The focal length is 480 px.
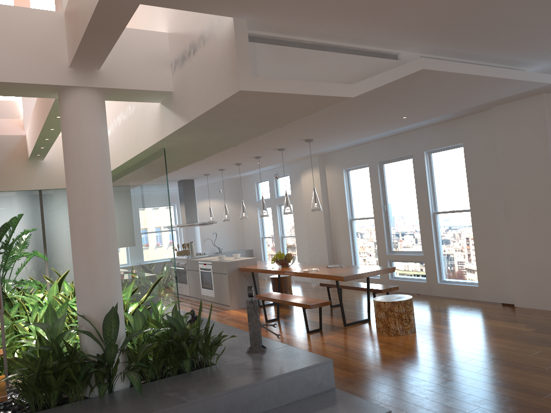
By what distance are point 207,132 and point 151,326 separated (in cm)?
167

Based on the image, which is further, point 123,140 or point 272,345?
point 123,140

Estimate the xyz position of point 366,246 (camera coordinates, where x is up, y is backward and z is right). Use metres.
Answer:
(-0.76, -9.13, 1.75)

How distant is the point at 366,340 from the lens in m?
5.45

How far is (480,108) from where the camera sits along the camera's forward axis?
6466 millimetres

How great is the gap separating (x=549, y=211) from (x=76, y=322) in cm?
553

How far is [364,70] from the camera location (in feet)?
11.6

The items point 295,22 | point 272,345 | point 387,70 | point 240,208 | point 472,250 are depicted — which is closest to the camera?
point 295,22

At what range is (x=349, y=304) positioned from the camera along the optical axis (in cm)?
771

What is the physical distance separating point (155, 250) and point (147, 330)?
1.69 metres

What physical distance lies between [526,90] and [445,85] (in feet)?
3.70

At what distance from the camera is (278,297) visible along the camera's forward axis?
6684 millimetres

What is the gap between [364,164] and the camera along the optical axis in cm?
892

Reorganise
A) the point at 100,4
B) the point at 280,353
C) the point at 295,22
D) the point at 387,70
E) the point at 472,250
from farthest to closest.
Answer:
the point at 472,250
the point at 280,353
the point at 387,70
the point at 295,22
the point at 100,4

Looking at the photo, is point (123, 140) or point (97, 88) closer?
point (97, 88)

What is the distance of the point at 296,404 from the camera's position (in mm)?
3409

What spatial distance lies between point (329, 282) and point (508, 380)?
4.00 metres

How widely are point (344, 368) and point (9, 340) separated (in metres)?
2.99

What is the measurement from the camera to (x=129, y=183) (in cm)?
570

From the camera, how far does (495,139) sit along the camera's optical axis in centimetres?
661

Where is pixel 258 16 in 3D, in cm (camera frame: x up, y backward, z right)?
(114, -287, -10)

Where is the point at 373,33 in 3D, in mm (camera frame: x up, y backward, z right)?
(1209, -3334, 682)
